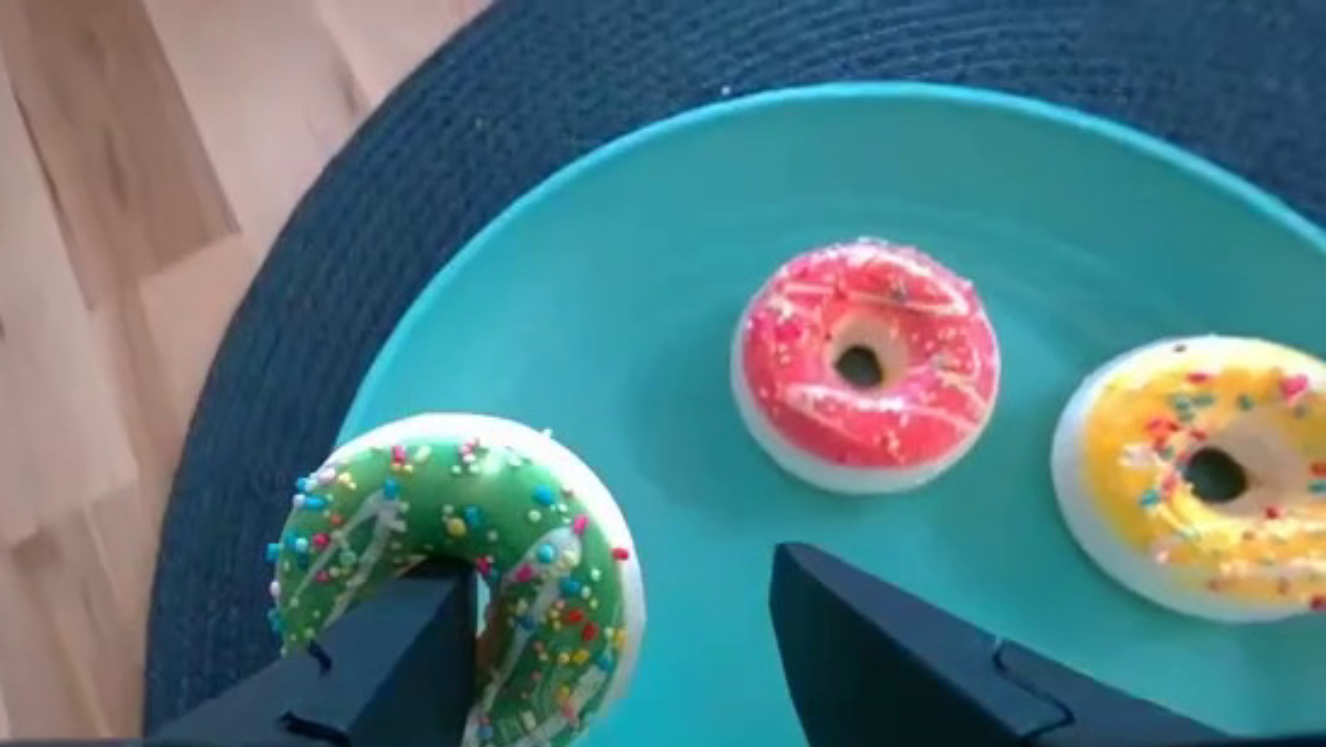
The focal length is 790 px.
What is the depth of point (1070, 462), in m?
0.15
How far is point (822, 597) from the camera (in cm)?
8.9
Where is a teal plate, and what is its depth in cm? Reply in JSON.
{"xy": [699, 219], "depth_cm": 16.8}
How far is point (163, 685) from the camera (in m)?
0.17
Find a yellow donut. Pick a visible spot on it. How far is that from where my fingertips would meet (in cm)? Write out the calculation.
Where the fingertips would meet: at (642, 574), depth ≈ 10.9 cm
Yellow donut: at (1213, 474), depth ≈ 14.6 cm
Ahead = object depth − fingertip depth = 14.6 − 10.9 = 3.7 cm
Right of the fingertips ≈ 11.0 cm
Down from the fingertips ≈ -1.2 cm
Distance = √(ahead² + right² + down²) = √(3.7² + 11.0² + (-1.2)²) = 11.7 cm
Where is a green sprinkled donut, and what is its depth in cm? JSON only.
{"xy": [551, 546], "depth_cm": 9.7}
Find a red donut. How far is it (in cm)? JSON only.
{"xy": [869, 365], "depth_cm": 16.1}
